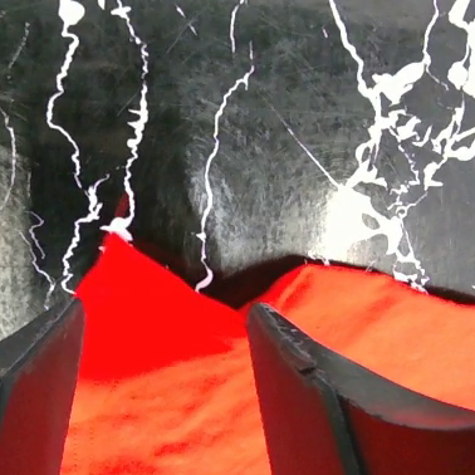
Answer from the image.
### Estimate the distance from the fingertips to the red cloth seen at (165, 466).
About 0.08 m

